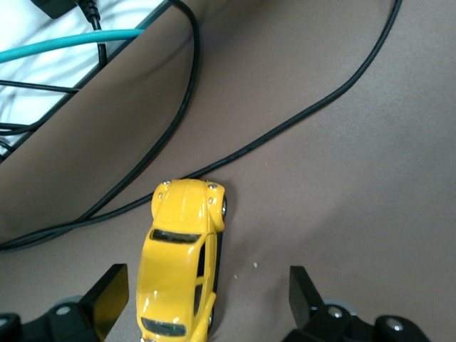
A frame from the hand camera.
what's the side-to-side gap from the fingers to the car at (179, 263)
Measure in mm. Roughly is fine.

left: 17

For alignment with the car at (179, 263), how much vertical motion in the tool frame does the gripper need (mm)? Roughly is fine.

up: 9

Distance of the car at (179, 263) from the lens (mm)? Roughly is fine. Leave out the unit.

155

